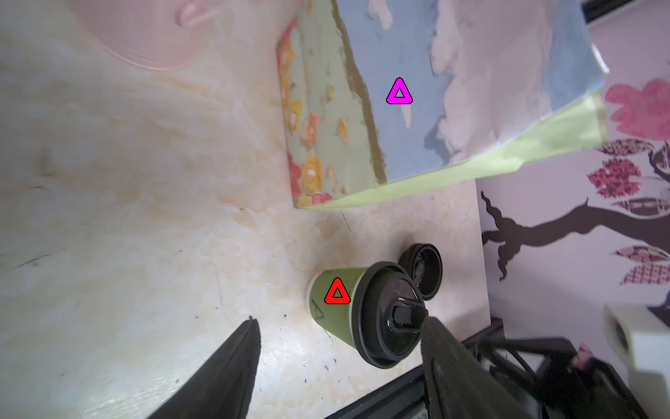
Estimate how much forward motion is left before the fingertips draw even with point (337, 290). I'd say 11.5 centimeters.
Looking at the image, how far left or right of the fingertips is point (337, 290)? 0.1 centimeters to the right to line up with point (337, 290).
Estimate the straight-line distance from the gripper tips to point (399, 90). 15.6 centimeters away.
